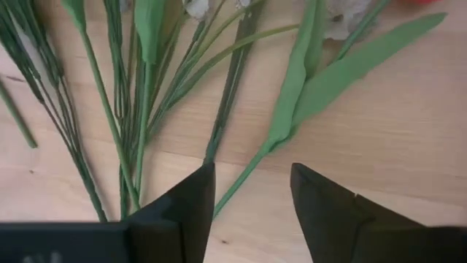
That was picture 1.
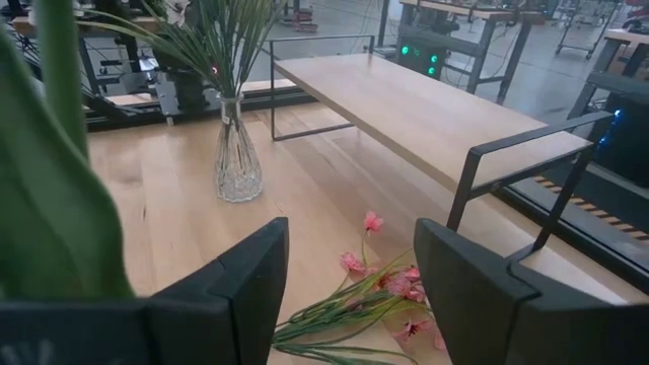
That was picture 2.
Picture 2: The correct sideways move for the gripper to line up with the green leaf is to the left.
